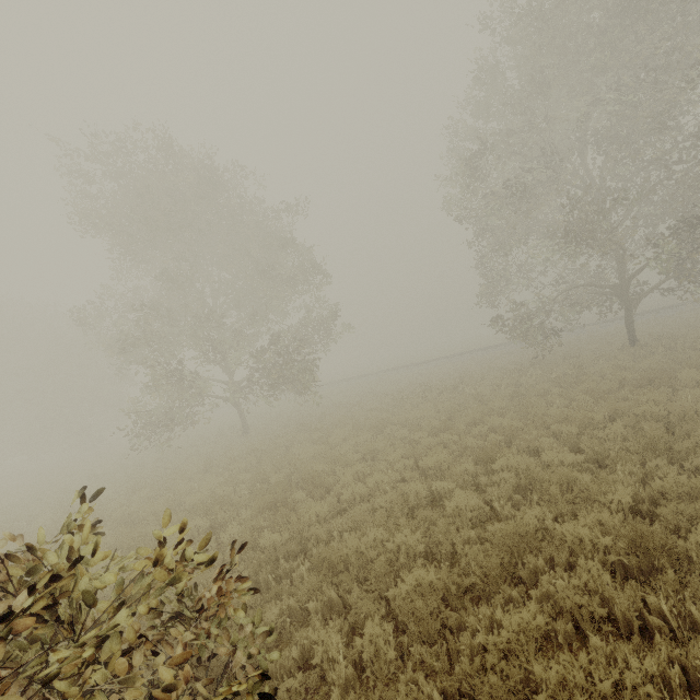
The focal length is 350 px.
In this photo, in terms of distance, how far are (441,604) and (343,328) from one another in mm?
18505

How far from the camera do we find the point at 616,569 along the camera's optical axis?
4793 mm

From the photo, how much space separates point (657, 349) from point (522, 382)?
228 inches

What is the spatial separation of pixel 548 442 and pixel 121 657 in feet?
29.6

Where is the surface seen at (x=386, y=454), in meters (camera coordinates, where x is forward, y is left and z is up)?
(10.60, -1.11, -3.16)

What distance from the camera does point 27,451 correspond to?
95.3ft

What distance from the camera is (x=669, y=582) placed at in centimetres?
394

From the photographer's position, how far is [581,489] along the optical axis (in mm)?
6383

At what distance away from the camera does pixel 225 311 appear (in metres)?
21.8

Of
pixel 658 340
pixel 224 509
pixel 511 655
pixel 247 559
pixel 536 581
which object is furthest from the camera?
pixel 658 340

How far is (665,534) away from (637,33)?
15976 millimetres

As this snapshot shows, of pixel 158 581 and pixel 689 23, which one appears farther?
pixel 689 23

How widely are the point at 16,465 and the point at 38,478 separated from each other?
56.1 ft

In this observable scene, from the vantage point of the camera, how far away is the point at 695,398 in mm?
9430

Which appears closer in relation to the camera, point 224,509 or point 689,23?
point 224,509

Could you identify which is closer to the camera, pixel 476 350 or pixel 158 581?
pixel 158 581

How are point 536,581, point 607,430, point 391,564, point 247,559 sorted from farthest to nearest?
point 607,430
point 247,559
point 391,564
point 536,581

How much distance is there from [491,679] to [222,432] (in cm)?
2216

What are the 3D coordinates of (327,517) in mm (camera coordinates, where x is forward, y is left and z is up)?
(7773, 498, -3729)

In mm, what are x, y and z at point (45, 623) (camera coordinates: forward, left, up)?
(2289, 1992, -1792)

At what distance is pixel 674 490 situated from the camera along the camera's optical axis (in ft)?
19.2

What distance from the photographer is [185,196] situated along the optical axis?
18297 mm

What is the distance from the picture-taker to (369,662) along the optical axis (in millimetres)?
4301
